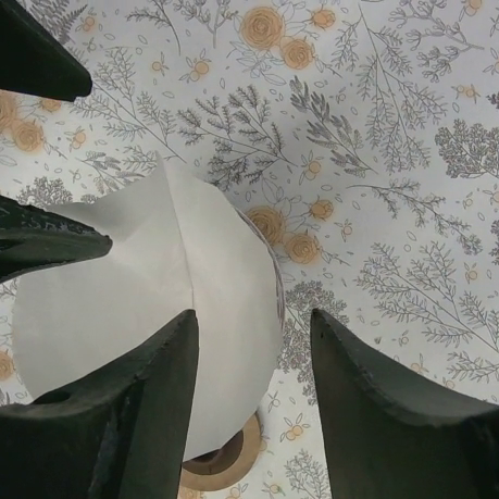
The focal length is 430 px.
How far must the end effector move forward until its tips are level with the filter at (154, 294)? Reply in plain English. 2.2 centimetres along the approach axis.
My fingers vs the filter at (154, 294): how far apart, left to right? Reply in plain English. About 4.0 centimetres left.
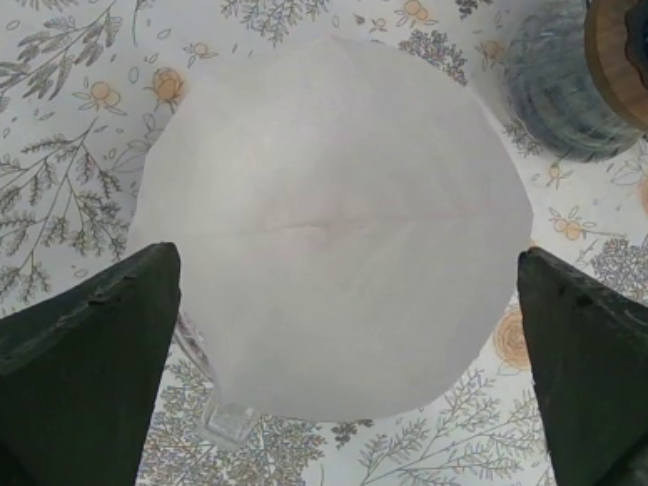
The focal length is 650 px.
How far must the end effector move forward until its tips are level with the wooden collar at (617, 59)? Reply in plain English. 18.3 centimetres along the approach axis.
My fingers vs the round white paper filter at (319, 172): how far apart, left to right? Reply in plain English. About 0.8 centimetres left.
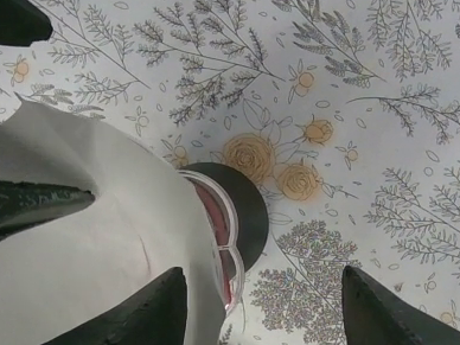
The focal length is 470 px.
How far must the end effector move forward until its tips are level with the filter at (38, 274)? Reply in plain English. 1.1 centimetres along the approach axis.
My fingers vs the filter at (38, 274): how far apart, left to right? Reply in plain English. About 8.0 centimetres left.
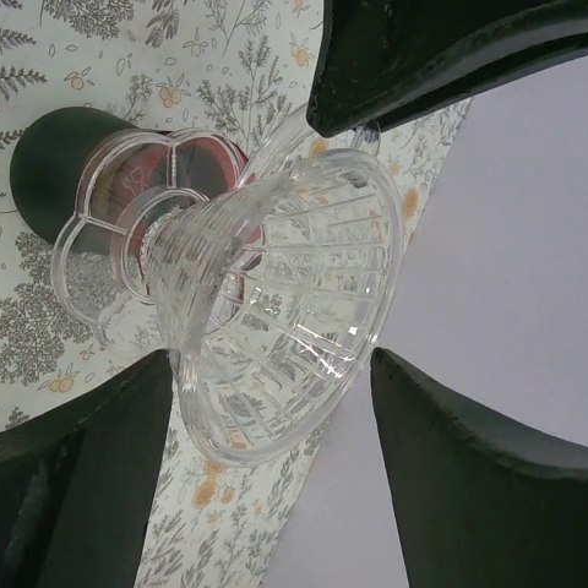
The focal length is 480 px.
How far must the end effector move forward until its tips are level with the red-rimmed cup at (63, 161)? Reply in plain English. 14.2 centimetres along the approach axis.
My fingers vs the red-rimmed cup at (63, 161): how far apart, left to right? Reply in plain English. About 11.2 centimetres left.
